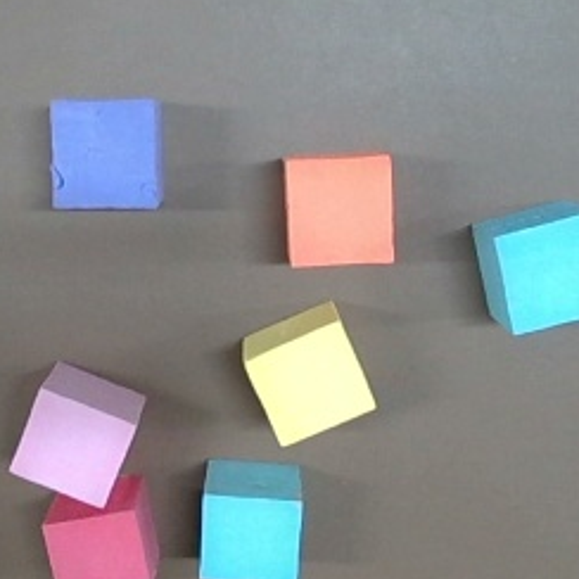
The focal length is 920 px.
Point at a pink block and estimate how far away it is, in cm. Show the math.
Location: (103, 549)
Edge pixels: (47, 554), (154, 532)
Apparent size = sqrt((154 - 47)**2 + (554 - 532)**2) = 109 px
True size ~ 6.8 cm
Distance from the camera = focal length * true size / apparent size = 920 * 6.8 / 109 = 57.4 cm
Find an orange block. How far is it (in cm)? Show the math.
Location: (340, 212)
Edge pixels: (337, 155), (342, 264)
Apparent size = sqrt((342 - 337)**2 + (264 - 155)**2) = 109 px
True size ~ 6.2 cm
Distance from the camera = focal length * true size / apparent size = 920 * 6.2 / 109 = 52.3 cm
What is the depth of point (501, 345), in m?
0.59
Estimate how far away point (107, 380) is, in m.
0.61
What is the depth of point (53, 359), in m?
0.61
